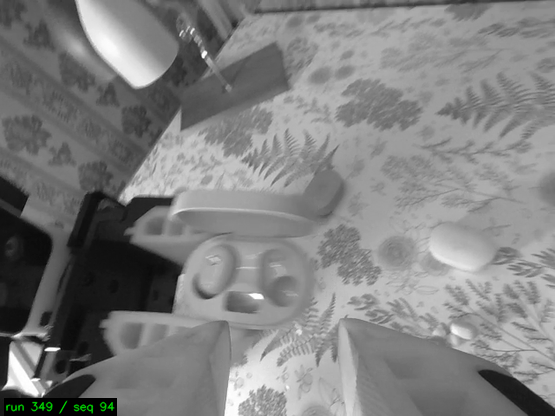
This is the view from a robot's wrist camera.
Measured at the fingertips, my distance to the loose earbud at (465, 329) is 27.9 centimetres.
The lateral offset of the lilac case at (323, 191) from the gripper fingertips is 5.5 centimetres right.
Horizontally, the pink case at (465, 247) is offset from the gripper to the right.
